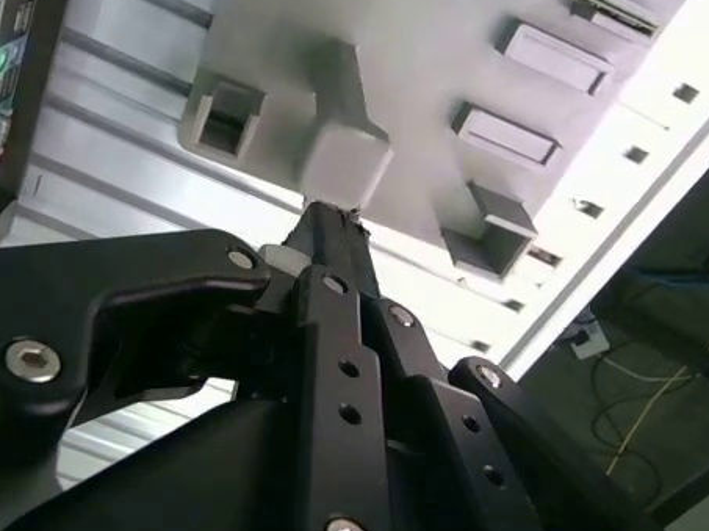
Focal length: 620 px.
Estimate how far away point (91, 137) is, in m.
0.365
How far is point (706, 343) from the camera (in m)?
1.385
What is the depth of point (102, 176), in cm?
37.8
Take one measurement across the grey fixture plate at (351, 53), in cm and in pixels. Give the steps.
Physical span ≈ 21.4 cm
Edges: (219, 1), (582, 144)
Apparent span = √((582 − 219)² + (144 − 1)²) = 390 px
